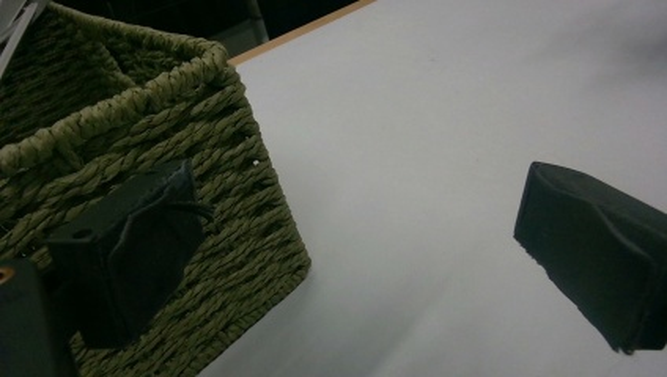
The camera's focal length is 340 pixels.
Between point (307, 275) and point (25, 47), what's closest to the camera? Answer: point (307, 275)
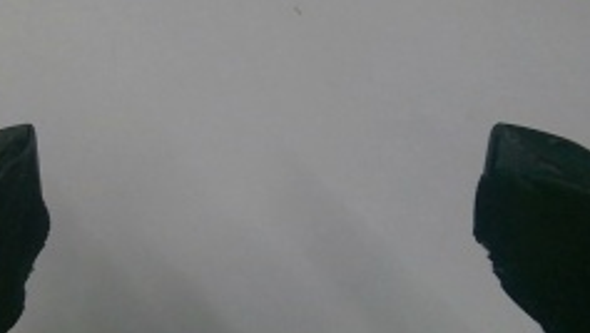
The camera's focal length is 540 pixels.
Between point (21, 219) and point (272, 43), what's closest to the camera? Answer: point (21, 219)
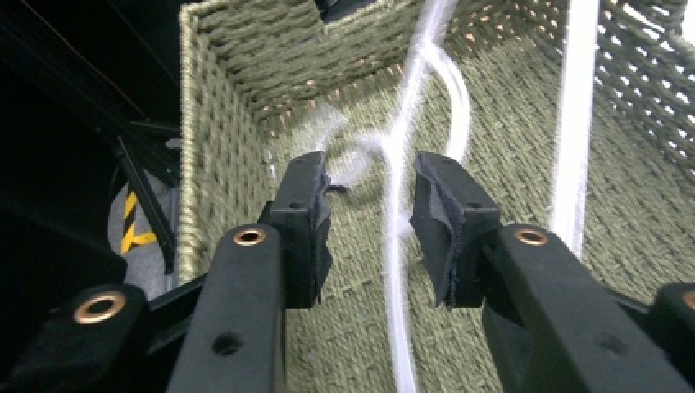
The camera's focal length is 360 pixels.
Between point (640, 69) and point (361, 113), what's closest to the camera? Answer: point (640, 69)
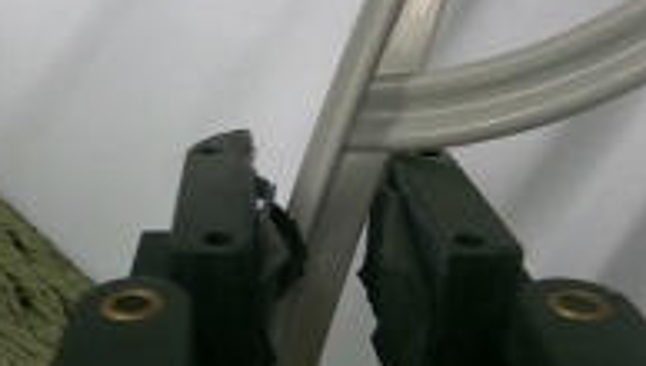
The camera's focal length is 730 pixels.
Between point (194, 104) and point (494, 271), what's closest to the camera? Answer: point (494, 271)
